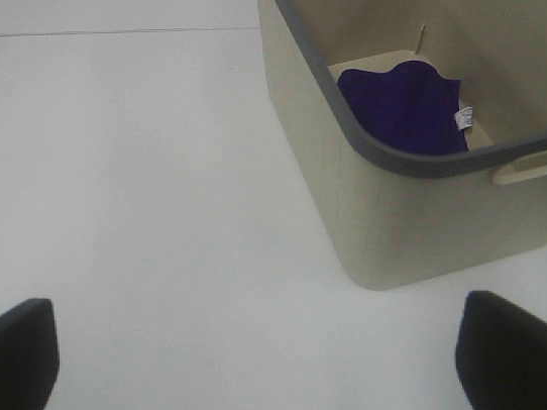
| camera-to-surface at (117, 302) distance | 480 mm. |
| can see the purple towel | Yes. |
